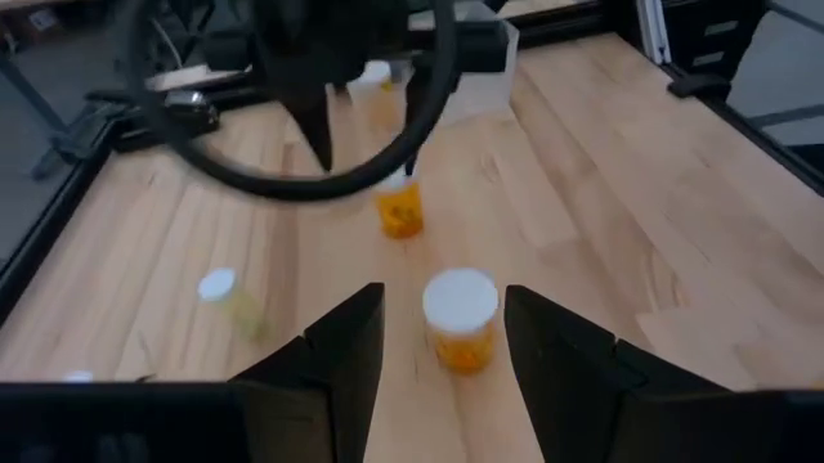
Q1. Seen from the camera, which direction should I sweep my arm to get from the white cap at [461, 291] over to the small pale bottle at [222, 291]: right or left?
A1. left

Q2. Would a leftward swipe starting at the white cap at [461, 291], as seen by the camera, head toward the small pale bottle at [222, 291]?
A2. yes

